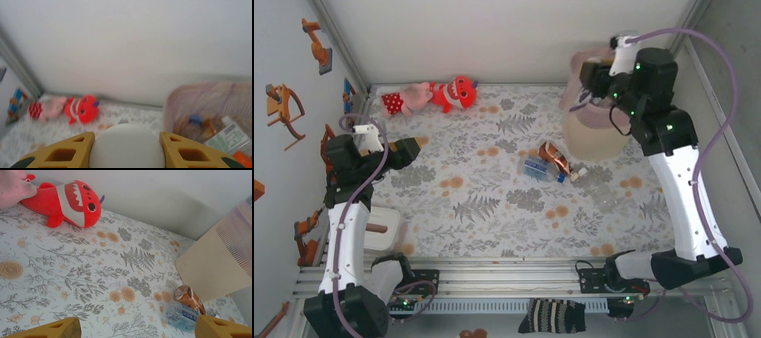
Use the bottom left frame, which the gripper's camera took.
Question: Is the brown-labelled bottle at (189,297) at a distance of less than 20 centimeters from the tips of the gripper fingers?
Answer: no

